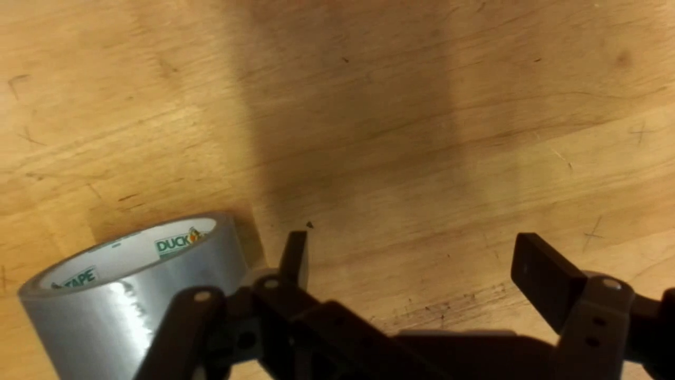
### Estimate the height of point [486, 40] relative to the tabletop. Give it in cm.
0.0

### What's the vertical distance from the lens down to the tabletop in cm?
22.0

